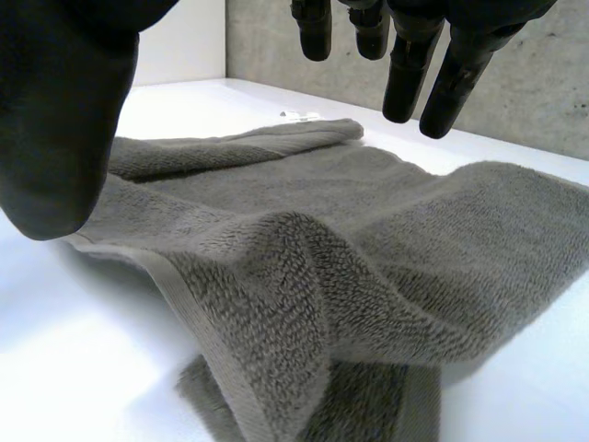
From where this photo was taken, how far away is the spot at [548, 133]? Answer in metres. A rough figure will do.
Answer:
approximately 0.59 m
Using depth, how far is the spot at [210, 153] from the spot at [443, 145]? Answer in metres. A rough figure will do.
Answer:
approximately 0.38 m
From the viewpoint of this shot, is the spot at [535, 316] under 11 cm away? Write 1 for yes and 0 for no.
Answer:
0
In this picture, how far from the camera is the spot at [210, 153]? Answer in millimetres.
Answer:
approximately 390 mm
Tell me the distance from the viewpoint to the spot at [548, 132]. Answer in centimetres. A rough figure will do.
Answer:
approximately 59 cm
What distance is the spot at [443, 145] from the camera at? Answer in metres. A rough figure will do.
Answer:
approximately 0.57 m
